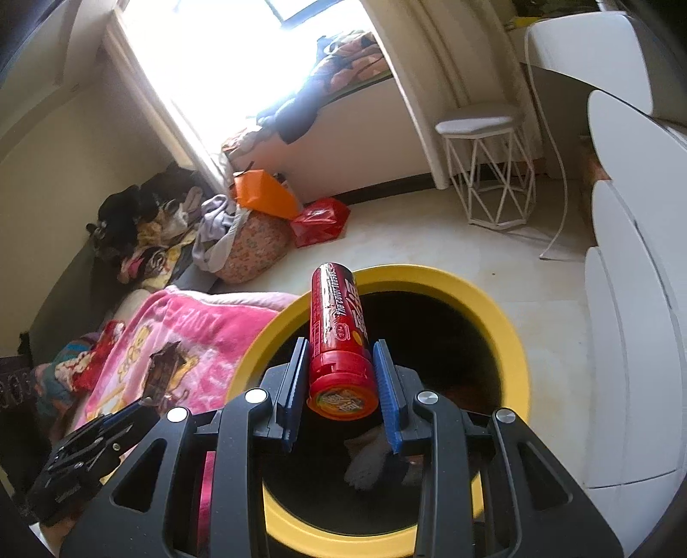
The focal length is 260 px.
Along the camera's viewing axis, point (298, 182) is 165 cm out.
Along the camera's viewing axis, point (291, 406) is 8 cm out.
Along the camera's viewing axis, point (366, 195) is 157 cm out.
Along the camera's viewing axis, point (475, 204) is 102 cm out.
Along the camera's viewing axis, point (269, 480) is 18 cm out.
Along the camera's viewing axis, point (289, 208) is 158 cm out.
